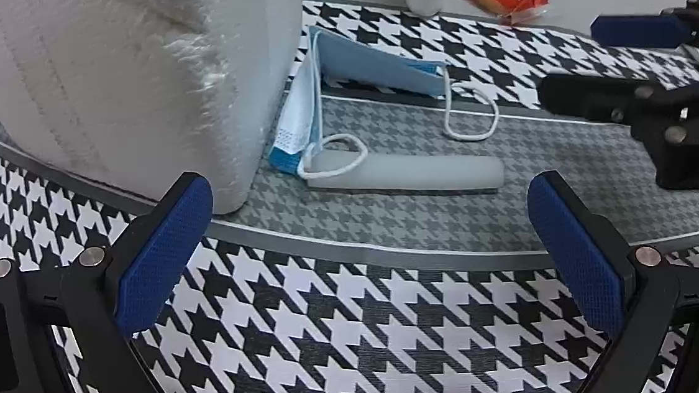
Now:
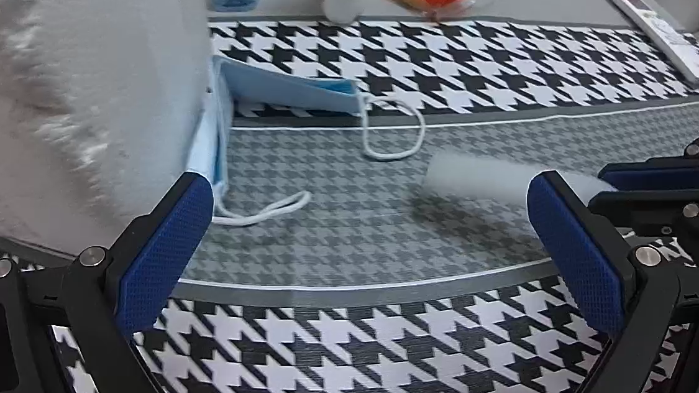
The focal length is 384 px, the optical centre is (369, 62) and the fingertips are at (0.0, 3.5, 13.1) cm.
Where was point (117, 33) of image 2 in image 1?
out of view
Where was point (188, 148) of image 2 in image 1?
[280, 107]
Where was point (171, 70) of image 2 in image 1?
[275, 28]
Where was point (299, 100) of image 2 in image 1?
[385, 78]
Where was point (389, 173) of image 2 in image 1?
[465, 152]
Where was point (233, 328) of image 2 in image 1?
[303, 279]
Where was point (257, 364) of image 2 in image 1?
[323, 317]
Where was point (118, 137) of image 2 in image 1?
[233, 73]
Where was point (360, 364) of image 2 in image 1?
[424, 325]
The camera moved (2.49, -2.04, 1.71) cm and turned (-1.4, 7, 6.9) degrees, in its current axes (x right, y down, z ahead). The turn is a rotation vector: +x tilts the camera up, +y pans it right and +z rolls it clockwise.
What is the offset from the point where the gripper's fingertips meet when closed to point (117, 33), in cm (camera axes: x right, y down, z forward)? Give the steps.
Match in image 1: out of view, so can't triangulate
Depth by eye: about 12.3 cm
Right of the camera: about -9.6 cm
Down from the camera: about -1.1 cm
Offset = (right, down, depth) - fingertips = (-9.6, -1.1, 12.3) - (0.0, 3.5, 13.1) = (-9.6, -4.6, -0.8) cm
If I closed now, would that point be between the fingertips? no
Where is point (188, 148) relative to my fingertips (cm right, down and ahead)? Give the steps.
Match in image 1: (280, 107)
Lens distortion: too large to triangulate
Depth by eye: about 20.5 cm
Right of the camera: about -10.7 cm
Down from the camera: about 5.1 cm
Offset = (right, down, depth) - fingertips = (-10.7, 5.1, 20.5) - (0.0, 3.5, 13.1) = (-10.7, 1.6, 7.4) cm
If I closed now, would that point be between the fingertips? no
